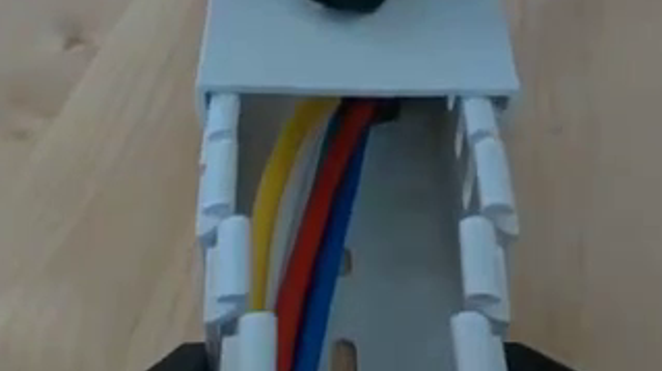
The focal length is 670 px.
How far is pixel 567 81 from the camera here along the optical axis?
0.177m

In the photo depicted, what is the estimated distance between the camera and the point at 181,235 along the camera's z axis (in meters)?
0.143

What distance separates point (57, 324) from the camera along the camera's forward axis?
12.8 centimetres

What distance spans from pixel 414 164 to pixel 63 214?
0.079 meters

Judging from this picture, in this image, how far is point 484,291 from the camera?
0.288 feet

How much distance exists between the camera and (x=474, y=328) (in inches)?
3.42

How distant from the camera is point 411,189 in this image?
0.149 m

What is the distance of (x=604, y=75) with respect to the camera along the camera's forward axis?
0.179m

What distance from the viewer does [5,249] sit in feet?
0.456

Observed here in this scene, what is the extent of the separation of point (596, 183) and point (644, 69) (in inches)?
1.73

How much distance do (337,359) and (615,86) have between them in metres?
0.105

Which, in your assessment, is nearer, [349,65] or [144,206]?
[349,65]

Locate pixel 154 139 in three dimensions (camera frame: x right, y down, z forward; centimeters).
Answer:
(-4.2, -1.1, 16.1)

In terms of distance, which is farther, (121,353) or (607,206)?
(607,206)

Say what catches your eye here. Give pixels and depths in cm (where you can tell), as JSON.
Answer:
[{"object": "cable channel", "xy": [420, 355]}, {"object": "cables", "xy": [306, 272]}, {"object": "solid cover", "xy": [355, 32], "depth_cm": 11.2}]

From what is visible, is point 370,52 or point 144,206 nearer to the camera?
point 370,52

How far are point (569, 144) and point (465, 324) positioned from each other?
8.9cm

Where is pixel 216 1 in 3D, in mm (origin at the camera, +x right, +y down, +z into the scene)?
(-19, -31, 115)
